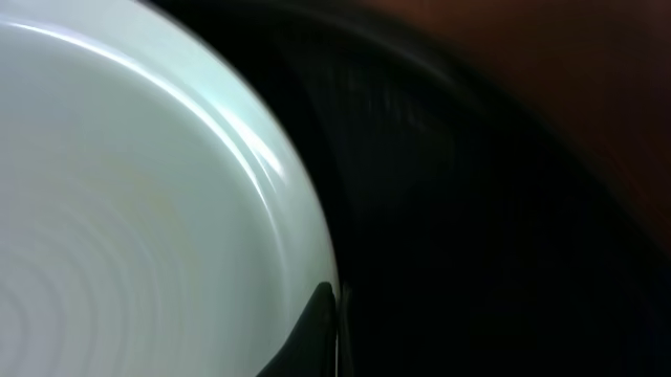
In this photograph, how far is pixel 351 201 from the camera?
0.385 ft

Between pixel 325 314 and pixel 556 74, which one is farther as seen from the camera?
pixel 556 74

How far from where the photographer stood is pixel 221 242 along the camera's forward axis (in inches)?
4.56

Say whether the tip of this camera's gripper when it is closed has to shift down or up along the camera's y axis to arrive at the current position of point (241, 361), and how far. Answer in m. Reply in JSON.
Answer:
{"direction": "down", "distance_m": 0.022}

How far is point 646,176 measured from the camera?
107 mm

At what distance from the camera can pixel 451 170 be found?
0.376ft

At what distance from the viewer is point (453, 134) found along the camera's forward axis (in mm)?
117

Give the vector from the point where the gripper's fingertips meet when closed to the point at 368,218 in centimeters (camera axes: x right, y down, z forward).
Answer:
(1.2, -2.4, 2.1)

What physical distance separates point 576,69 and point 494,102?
30mm

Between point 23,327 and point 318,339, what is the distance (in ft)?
0.37

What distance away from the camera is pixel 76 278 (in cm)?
11.4

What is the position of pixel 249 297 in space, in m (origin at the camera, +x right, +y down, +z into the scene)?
(-0.028, 0.037, 0.113)

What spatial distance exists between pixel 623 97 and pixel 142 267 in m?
0.17

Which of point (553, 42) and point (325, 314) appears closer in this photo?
point (325, 314)

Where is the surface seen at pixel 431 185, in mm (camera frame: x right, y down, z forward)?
(33, 0, 115)

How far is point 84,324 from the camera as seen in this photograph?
0.11 m

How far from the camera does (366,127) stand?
0.12m

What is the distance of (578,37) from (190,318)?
0.540 ft

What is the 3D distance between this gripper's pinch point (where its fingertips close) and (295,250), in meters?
0.03

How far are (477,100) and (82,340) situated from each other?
0.16 m

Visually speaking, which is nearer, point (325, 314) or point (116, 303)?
point (325, 314)

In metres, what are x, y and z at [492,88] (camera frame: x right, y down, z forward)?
(0.056, -0.034, 0.118)

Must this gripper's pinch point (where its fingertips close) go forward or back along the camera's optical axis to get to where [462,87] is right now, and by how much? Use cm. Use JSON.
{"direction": "forward", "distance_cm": 2.4}

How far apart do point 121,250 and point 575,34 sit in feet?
0.57

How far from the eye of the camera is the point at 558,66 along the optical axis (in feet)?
0.38
